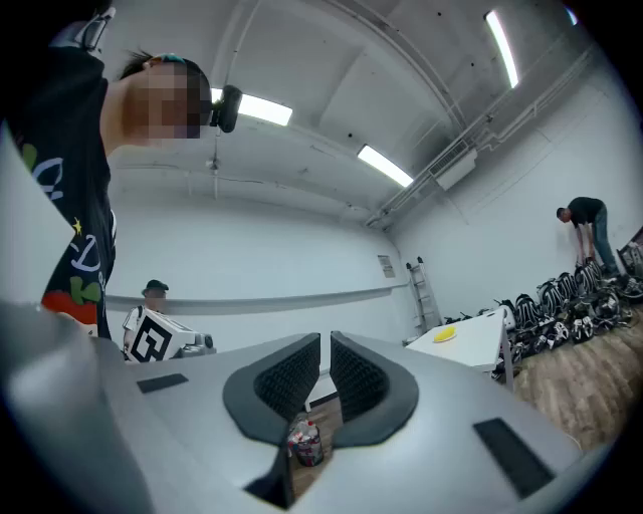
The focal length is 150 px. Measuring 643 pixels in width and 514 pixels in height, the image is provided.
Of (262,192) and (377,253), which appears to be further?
(377,253)

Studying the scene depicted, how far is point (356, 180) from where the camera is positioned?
2.702m

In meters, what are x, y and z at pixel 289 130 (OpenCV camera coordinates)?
(-0.412, -1.615, 1.598)

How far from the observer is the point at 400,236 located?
3.781 metres

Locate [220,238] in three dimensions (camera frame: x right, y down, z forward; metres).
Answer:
(-1.387, -0.239, 1.848)

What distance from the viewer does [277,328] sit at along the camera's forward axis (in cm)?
180.1

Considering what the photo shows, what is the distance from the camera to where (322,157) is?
85.73 inches

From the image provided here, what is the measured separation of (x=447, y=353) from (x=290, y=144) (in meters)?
2.721

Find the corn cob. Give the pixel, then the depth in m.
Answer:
(444, 335), 0.719 m

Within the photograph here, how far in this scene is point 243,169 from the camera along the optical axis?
2015 mm

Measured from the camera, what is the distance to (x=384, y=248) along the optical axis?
3610 millimetres

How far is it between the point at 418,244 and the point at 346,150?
8.969 ft

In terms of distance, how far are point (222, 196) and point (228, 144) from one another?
839 millimetres

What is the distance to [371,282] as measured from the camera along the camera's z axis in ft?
9.284

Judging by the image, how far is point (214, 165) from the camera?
143.6cm

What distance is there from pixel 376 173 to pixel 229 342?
11.268 ft

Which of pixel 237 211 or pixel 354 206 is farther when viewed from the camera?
pixel 354 206
